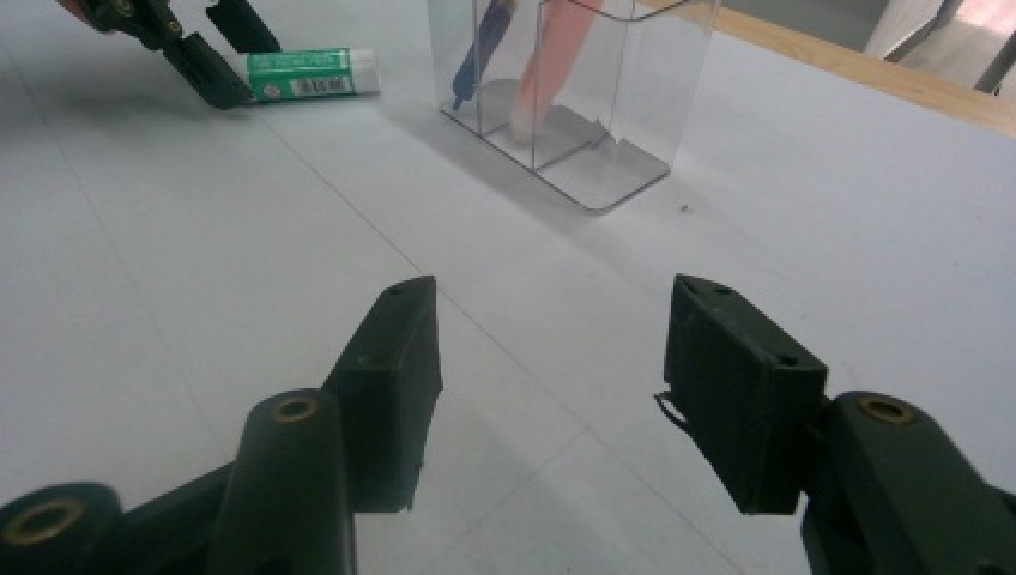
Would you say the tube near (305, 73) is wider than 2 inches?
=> No.
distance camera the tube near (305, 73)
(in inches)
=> 11.4 inches.
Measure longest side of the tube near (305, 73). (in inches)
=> 2.8 inches.
